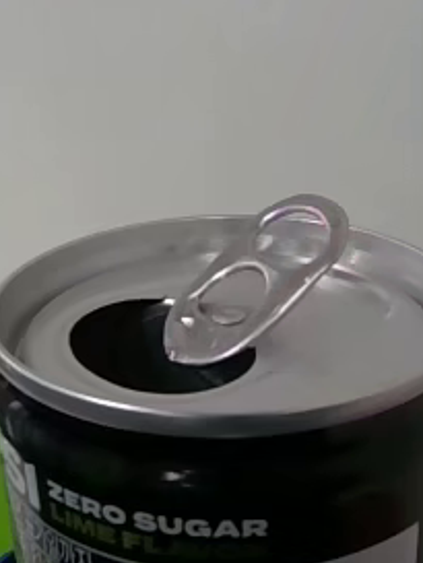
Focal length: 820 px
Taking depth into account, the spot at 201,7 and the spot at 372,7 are 8.3 centimeters apart.
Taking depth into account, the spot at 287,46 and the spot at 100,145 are 15.2 centimeters apart.
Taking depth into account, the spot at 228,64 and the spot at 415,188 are 9.3 centimeters apart.
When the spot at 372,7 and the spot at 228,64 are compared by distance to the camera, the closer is the spot at 372,7.
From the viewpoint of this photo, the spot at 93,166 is 42.7 centimeters away.
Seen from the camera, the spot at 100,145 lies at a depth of 41.3 centimeters.
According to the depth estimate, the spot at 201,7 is 31.2 centimeters from the camera.
